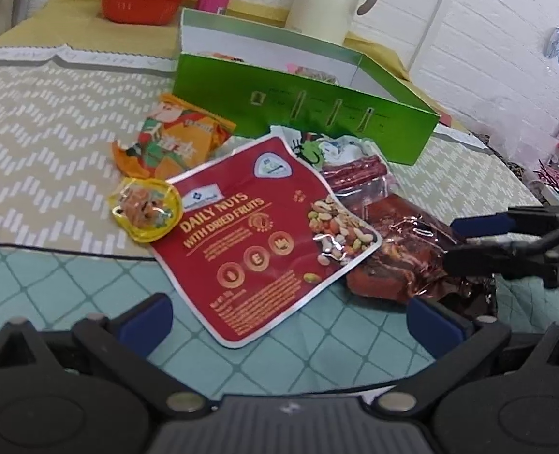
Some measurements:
closest to cam between the spot at pixel (509, 123) and the spot at pixel (339, 161)? Answer: the spot at pixel (339, 161)
How far from the camera would you say the spot at pixel (250, 194) is? Answer: ~9.1 in
Depth reading at the spot at pixel (51, 234)? Answer: ~7.0 in
If I'm looking through this camera, how far away is the spot at pixel (431, 203)? Answer: ~13.7 in
camera to the spot at pixel (237, 251) distance pls Answer: ~7.9 in
Estimate the distance from the camera to the spot at pixel (300, 408). Answer: ~2.3 in
If you measured straight from the spot at pixel (300, 408) to the spot at pixel (339, 161) with a ruler, what would you get? Answer: ~9.9 in
Between the spot at pixel (250, 194) and the spot at pixel (431, 203), what's the distance? Answer: ~8.3 in
